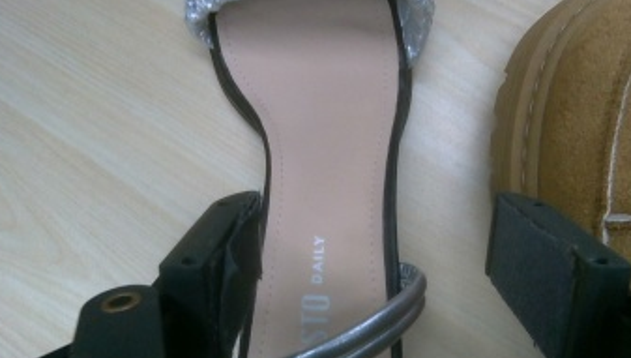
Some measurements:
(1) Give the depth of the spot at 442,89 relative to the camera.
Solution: 176 mm
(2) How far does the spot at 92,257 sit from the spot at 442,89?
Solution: 180 mm
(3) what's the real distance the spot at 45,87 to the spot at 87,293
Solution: 103 mm
